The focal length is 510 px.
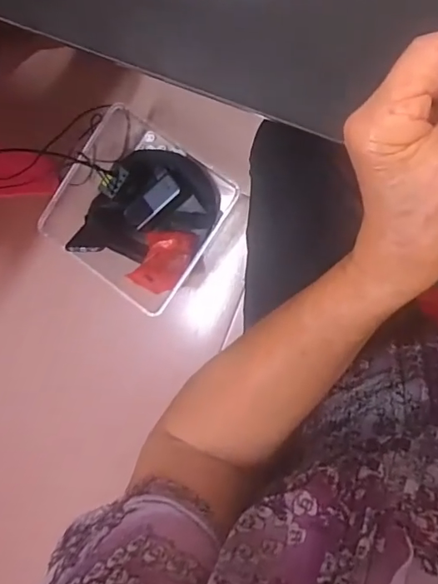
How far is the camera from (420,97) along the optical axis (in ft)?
0.642

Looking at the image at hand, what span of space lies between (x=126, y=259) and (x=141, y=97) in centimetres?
33.7

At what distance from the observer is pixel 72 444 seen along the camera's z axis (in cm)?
209.2

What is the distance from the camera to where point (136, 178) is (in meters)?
1.036

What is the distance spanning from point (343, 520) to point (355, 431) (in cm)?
9.4

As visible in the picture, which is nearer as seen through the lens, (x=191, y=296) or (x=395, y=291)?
(x=395, y=291)

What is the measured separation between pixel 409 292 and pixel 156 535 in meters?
0.174

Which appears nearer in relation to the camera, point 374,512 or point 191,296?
point 374,512

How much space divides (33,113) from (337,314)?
3.051 feet

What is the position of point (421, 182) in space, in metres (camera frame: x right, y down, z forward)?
(0.086, -0.047, 0.205)

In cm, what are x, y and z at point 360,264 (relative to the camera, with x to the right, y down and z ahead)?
(6.9, -1.5, 24.4)

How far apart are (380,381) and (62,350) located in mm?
1623

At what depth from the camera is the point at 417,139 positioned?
20.1cm

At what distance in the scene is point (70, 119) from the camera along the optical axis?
3.654 ft

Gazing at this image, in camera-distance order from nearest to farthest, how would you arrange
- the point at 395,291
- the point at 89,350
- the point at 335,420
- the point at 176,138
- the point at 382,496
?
the point at 395,291 < the point at 382,496 < the point at 335,420 < the point at 176,138 < the point at 89,350

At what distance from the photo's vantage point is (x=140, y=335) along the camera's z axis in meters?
2.060

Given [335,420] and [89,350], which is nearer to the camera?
[335,420]

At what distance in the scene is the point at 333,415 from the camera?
37.3 centimetres

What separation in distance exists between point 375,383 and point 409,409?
0.115 ft

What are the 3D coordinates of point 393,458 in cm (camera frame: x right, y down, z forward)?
(9.7, 8.9, 29.4)

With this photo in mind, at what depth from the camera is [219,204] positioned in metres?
1.052

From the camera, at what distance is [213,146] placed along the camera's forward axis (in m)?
1.003

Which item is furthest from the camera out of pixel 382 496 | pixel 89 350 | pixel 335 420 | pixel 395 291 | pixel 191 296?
pixel 89 350
